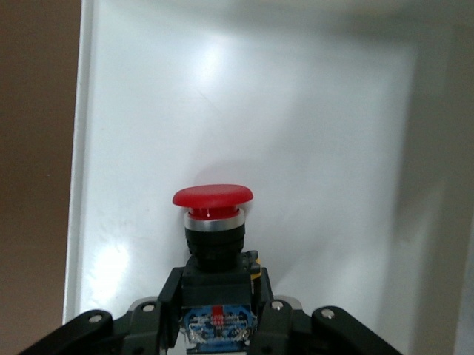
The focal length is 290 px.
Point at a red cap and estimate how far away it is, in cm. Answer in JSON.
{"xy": [208, 201], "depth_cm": 13.1}
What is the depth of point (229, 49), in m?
0.154
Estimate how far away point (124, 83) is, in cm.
15.3
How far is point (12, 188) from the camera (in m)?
0.306
